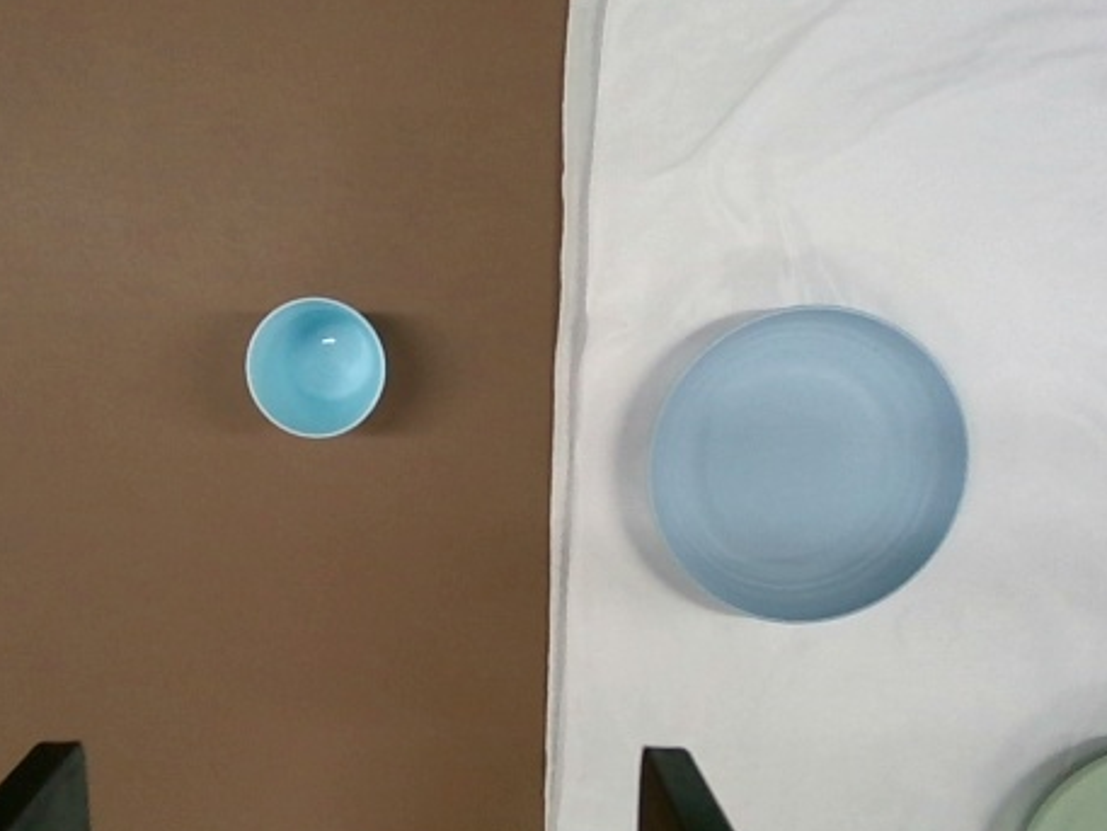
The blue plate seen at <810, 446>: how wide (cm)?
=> About 19.8 cm.
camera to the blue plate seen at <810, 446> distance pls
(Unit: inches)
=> About 23.1 in.
